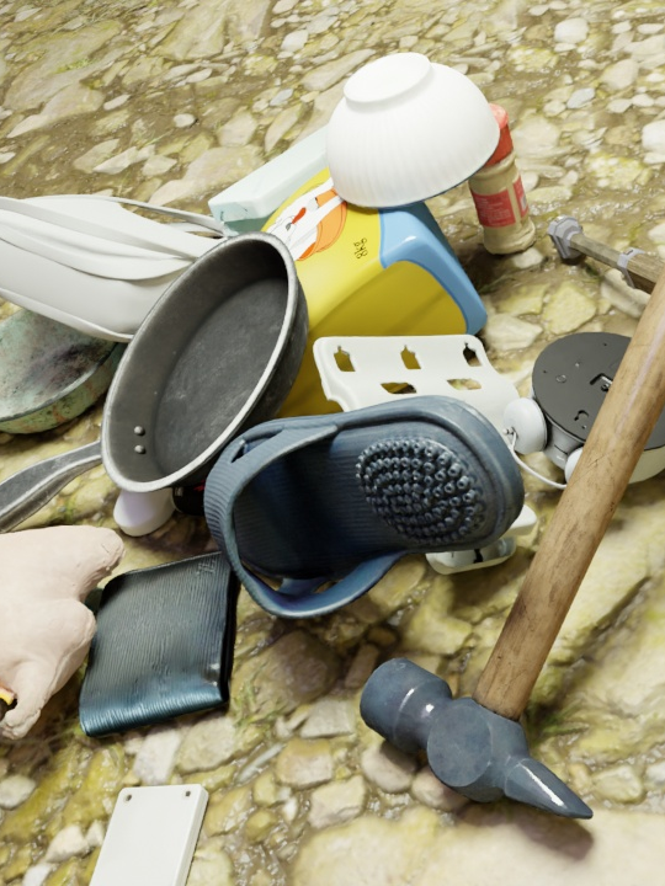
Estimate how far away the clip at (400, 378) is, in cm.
65.6
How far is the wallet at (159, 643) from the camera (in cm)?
67.3
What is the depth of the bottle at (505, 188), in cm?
81.8
